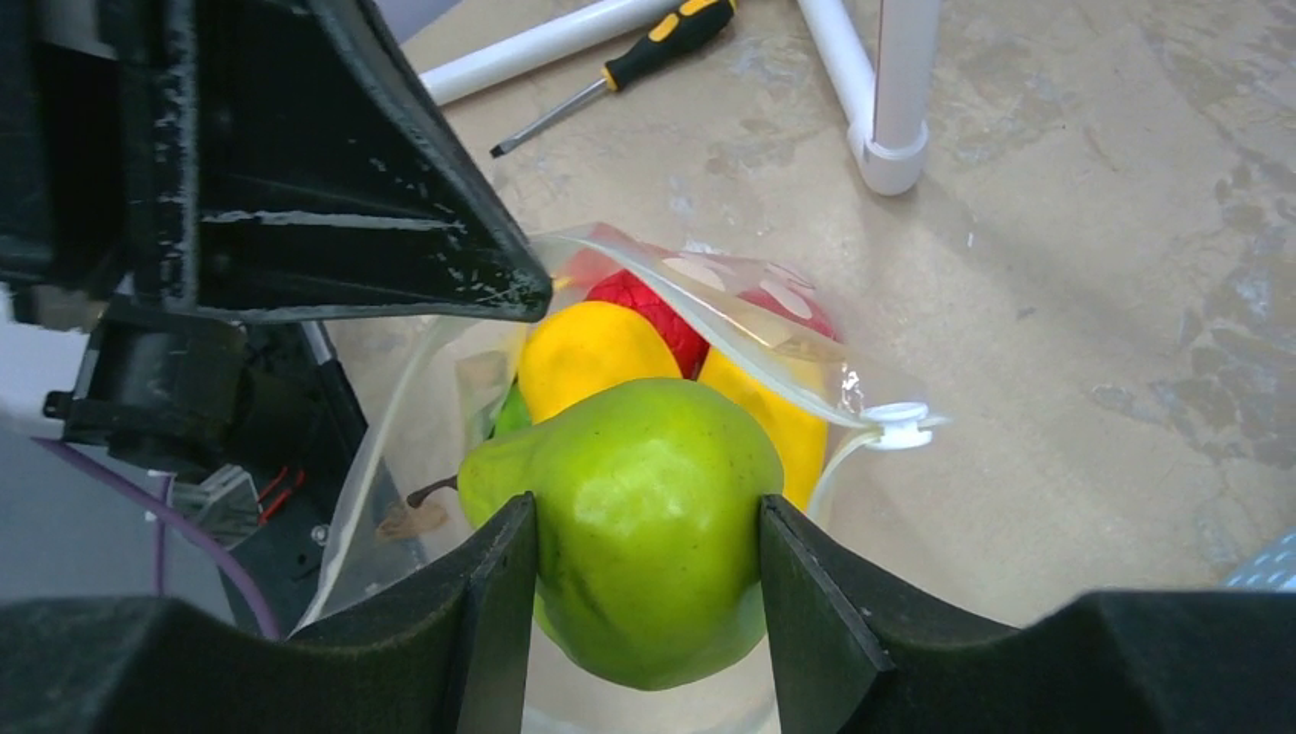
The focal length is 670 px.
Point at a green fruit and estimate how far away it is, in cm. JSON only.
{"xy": [650, 467], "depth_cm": 13.6}
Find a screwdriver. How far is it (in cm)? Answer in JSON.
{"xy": [645, 54], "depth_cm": 46.0}
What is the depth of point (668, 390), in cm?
15.2
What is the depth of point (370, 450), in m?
0.43
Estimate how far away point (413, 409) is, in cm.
44.8
